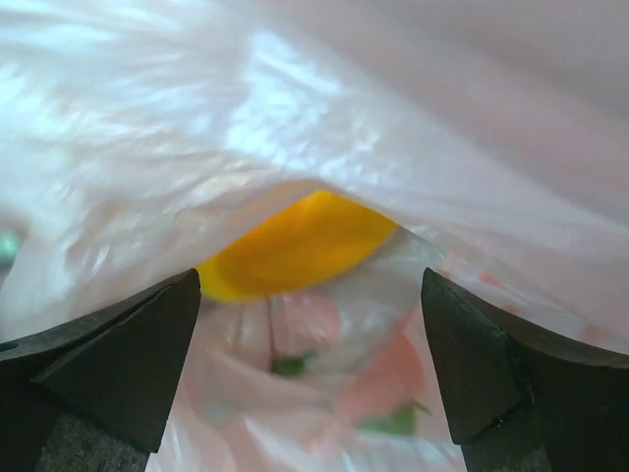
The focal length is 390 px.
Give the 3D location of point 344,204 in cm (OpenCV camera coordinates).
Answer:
(1.1, -1.4, 18.5)

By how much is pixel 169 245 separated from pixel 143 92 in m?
0.092

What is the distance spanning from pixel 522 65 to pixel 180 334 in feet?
0.582

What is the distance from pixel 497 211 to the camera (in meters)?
0.180

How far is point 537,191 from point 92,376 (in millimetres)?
180

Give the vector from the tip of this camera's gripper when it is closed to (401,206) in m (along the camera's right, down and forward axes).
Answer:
(0.043, -0.032, 0.037)

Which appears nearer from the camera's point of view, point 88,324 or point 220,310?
point 88,324

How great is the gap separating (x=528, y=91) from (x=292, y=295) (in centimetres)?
15.0

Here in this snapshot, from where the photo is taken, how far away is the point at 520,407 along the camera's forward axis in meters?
0.074

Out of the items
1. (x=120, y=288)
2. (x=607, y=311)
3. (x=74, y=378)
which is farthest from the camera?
(x=120, y=288)

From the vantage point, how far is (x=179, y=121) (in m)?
0.217

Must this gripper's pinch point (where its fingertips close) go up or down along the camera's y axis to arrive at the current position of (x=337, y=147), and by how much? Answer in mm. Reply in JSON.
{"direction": "up", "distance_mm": 62}

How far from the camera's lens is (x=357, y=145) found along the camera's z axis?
7.61 inches

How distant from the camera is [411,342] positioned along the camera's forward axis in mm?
198

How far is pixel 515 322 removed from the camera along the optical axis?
0.311ft

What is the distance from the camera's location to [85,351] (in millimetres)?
80

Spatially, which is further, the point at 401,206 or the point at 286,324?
the point at 286,324

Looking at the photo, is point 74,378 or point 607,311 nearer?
point 74,378

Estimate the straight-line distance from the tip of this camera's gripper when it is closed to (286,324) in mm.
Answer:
73

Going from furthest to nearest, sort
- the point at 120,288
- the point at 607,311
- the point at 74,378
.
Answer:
1. the point at 120,288
2. the point at 607,311
3. the point at 74,378

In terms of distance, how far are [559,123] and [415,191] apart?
6.8cm

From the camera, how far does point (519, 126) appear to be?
6.76 inches

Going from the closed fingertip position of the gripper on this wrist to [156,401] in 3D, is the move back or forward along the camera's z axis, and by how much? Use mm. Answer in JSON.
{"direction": "back", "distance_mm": 36}

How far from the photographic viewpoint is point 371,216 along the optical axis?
18.5 cm

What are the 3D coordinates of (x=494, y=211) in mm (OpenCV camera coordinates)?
(81, -10, 180)

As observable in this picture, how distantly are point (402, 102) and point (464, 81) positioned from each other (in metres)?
0.029

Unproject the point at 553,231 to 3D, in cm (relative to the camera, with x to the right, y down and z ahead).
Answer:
(10.6, -0.1, 17.5)
